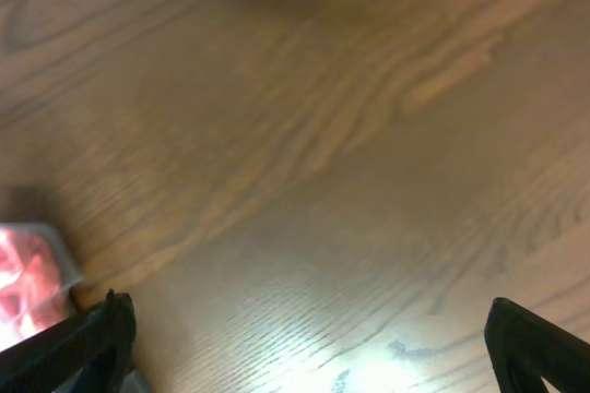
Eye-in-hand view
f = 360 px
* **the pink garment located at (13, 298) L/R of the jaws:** left
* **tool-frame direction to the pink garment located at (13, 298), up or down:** down
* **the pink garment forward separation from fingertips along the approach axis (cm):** 14.5
